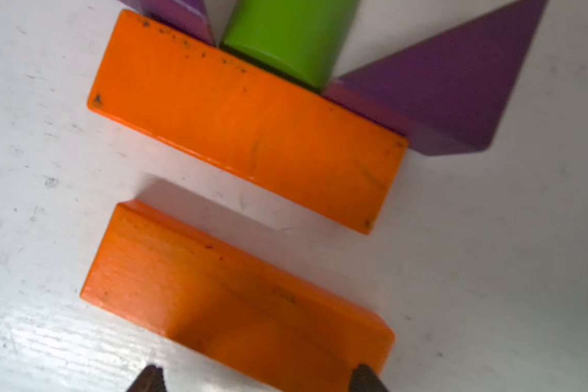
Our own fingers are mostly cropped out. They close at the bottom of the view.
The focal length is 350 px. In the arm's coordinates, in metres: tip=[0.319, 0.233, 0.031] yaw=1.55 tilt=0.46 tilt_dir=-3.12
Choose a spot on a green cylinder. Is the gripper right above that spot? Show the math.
Green cylinder: pixel (293, 6)
Spot straight below the gripper: (259, 371)
Error right in the image ≈ 0.008 m
Error up in the image ≈ 0.097 m
Image right, in the arm's axes = (cos(yaw), sin(yaw)) = (cos(1.55), sin(1.55)) = (0.021, 1.000)
Image up, in the arm's axes = (-sin(yaw), cos(yaw)) = (-1.000, 0.021)
Move = error right × image right + error up × image up = 0.008 × (0.021, 1.000) + 0.097 × (-1.000, 0.021) = (-0.097, 0.010) m
New position = tip + move = (0.319, 0.233) + (-0.097, 0.010) = (0.222, 0.243) m
Length of the move = √((-0.097)² + 0.010²) = 0.098 m
Lined up (within 0.02 m)? 0.098 ≥ 0.02, so no
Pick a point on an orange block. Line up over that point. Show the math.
Orange block: pixel (247, 120)
Spot straight below the gripper: (259, 371)
Error right in the image ≈ -0.004 m
Error up in the image ≈ 0.068 m
Image right, in the arm's axes = (cos(yaw), sin(yaw)) = (cos(1.55), sin(1.55)) = (0.021, 1.000)
Image up, in the arm's axes = (-sin(yaw), cos(yaw)) = (-1.000, 0.021)
Move = error right × image right + error up × image up = -0.004 × (0.021, 1.000) + 0.068 × (-1.000, 0.021) = (-0.068, -0.003) m
New position = tip + move = (0.319, 0.233) + (-0.068, -0.003) = (0.251, 0.230) m
Length of the move = √((-0.068)² + (-0.003)²) = 0.068 m
Lined up before the move (within 0.02 m)? 0.068 ≥ 0.02, so no
